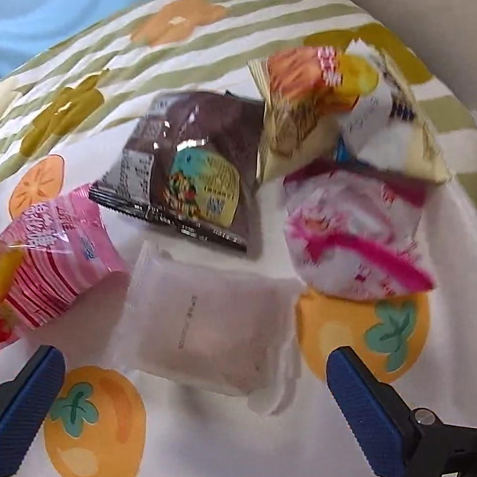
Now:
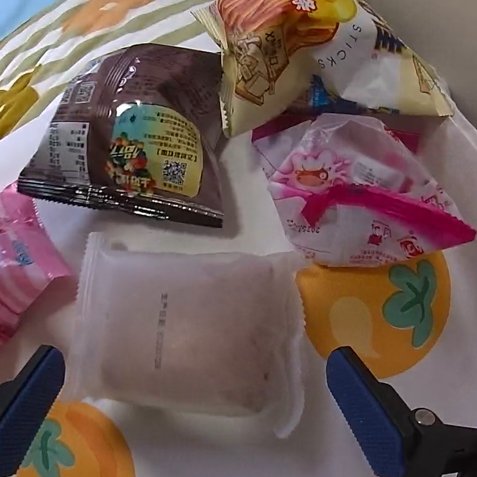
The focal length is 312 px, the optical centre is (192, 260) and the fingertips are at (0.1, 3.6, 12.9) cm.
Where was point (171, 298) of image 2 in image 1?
[198, 300]
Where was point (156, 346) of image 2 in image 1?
[181, 333]
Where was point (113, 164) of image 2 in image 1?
[170, 192]
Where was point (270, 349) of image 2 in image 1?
[264, 349]
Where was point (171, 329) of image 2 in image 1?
[195, 322]
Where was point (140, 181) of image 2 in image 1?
[189, 208]
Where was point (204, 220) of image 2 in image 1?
[233, 245]
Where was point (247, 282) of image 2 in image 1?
[255, 298]
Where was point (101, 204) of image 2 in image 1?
[156, 220]
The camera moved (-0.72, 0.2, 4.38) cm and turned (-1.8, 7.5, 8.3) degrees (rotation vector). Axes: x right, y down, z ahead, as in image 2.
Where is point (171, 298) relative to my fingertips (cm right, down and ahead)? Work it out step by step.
Match in image 1: (198, 300)
Lens distortion: small
With the camera's turn undone = (198, 300) rotated by (1.8, -7.5, -8.3) degrees = (162, 292)
Shift in x = 162 - 171 = -9 px, too small to triangulate
Depth by eye ≈ 12.0 cm
Right of the camera = (x - centre x) * depth / focal length = (171 - 192) * 12.0 / 312 = -0.8 cm
Down from the camera = (y - centre y) * depth / focal length = (298 - 260) * 12.0 / 312 = 1.5 cm
From the fingertips = (right, down, depth) - fingertips = (-0.8, 1.5, 12.0) - (0.1, 3.6, 12.9) = (-0.9, -2.1, -0.9) cm
If I closed now, would that point be between the fingertips? no
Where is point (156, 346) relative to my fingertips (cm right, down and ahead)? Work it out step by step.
Match in image 1: (181, 333)
Lens distortion: small
With the camera's turn undone = (181, 333) rotated by (1.8, -7.5, -8.3) degrees = (150, 327)
Shift in y = 327 - 346 = -19 px
Pixels from centre = 327 - 260 = 67 px
Depth = (focal length * move down - pixels from centre * move ahead) / shift = (312 * 0.2 - 67 * 4.38) / (-19) = (62.4 - 293.46) / (-19) = -231.06 / (-19) = 12.2 cm
Right of the camera ≈ -1.5 cm
Down from the camera ≈ 3.5 cm
From the fingertips = (right, down, depth) - fingertips = (-1.5, 3.5, 12.2) - (0.1, 3.6, 12.9) = (-1.6, -0.1, -0.7) cm
If I closed now, would that point be between the fingertips? yes
